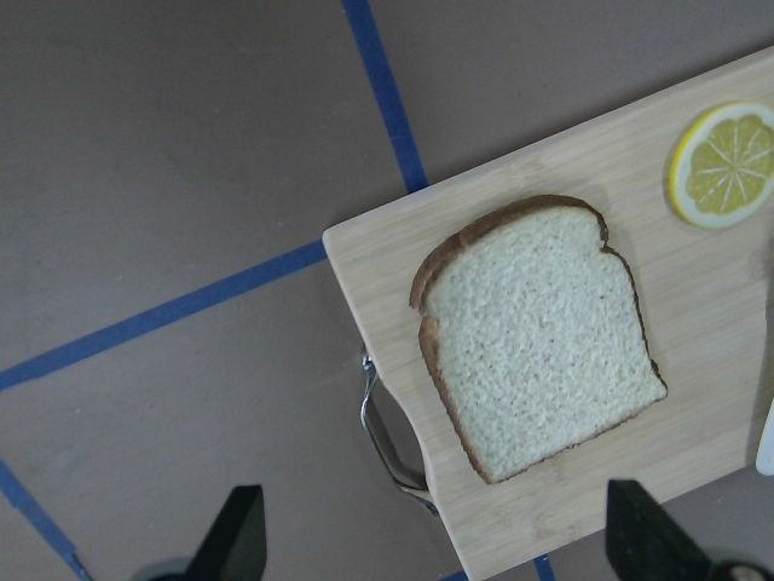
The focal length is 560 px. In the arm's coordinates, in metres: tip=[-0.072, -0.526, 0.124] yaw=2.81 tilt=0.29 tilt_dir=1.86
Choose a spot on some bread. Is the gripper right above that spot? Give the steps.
Bread: pixel (533, 344)
Going straight down, the gripper lands at: (373, 335)
Error right in the picture ≈ 0.075 m
Error up in the picture ≈ -0.007 m
Picture right, in the arm's axes = (cos(yaw), sin(yaw)) = (cos(2.81), sin(2.81)) = (-0.946, 0.326)
Picture up, in the arm's axes = (-sin(yaw), cos(yaw)) = (-0.326, -0.946)
Move = error right × picture right + error up × picture up = 0.075 × (-0.946, 0.326) + (-0.007) × (-0.326, -0.946) = (-0.069, 0.031) m
New position = tip + move = (-0.072, -0.526) + (-0.069, 0.031) = (-0.141, -0.495) m
Length of the move = √((-0.069)² + 0.031²) = 0.076 m
Lined up (within 0.02 m)? 0.076 ≥ 0.02, so no
